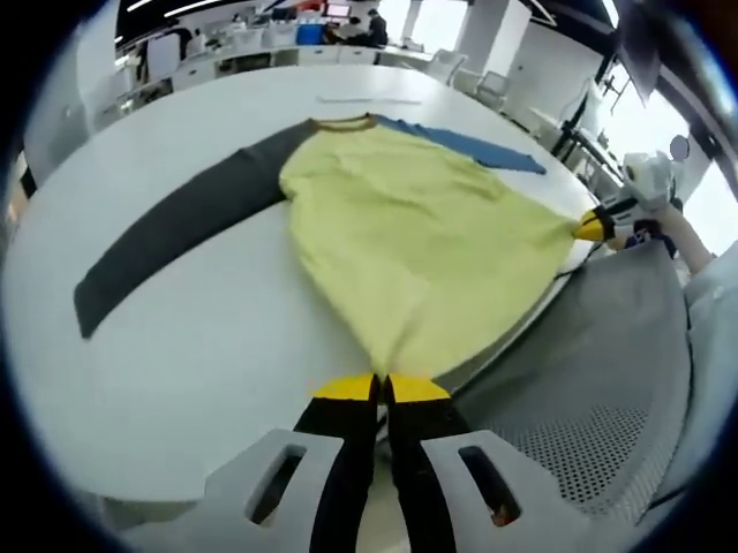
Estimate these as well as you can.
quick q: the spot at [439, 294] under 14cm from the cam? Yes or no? No.
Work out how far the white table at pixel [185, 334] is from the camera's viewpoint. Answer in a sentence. Relative to the camera, the white table at pixel [185, 334] sits at a depth of 14.8cm.
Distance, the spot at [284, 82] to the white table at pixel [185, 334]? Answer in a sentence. The distance of the spot at [284, 82] from the white table at pixel [185, 334] is about 75.5cm.
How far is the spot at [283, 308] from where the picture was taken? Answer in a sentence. From the look of it, the spot at [283, 308] is 18.3cm from the camera.
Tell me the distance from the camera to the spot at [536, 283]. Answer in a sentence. Looking through the camera, the spot at [536, 283] is about 23.3cm away.
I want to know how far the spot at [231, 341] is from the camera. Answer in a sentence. The estimated depth of the spot at [231, 341] from the camera is 15.7cm.
